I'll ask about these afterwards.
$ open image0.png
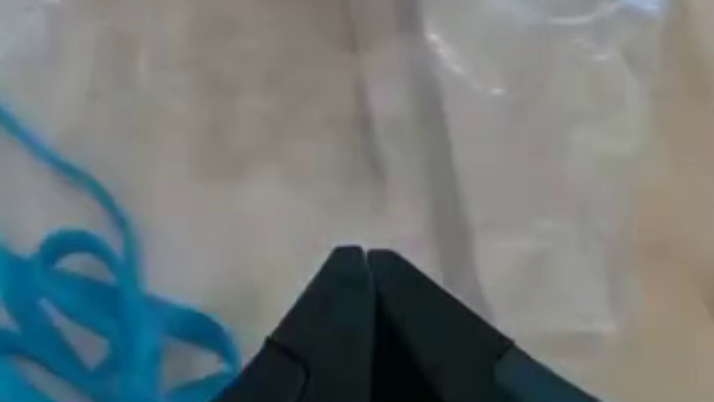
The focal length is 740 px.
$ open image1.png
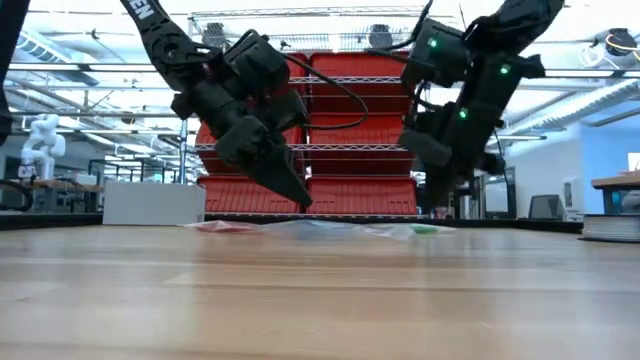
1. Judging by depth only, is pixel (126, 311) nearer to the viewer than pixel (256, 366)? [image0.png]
no
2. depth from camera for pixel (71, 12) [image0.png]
about 6.8 inches
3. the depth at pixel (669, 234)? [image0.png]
about 6.4 inches
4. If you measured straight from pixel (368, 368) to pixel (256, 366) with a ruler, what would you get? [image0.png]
about 0.4 inches
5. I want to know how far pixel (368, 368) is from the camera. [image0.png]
about 2.8 inches
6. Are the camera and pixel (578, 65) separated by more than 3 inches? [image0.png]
yes
